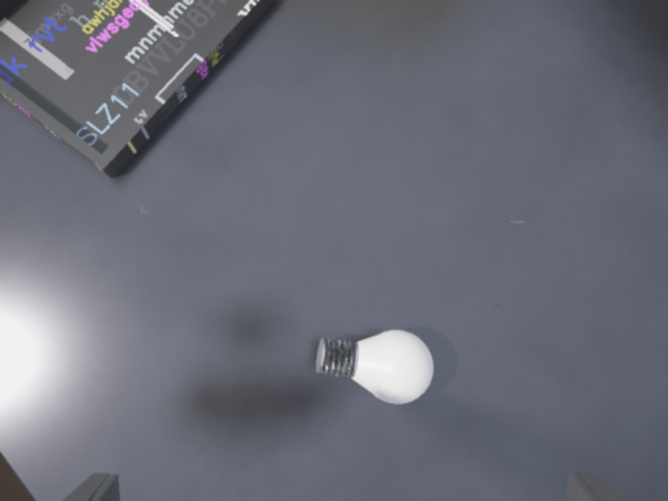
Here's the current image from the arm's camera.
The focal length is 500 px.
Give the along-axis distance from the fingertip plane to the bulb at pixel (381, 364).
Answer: The bulb at pixel (381, 364) is 4.4 inches ahead.
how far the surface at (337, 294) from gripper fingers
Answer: Distance is 5.8 inches.
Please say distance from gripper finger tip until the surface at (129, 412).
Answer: 6.1 inches from the fingertips.
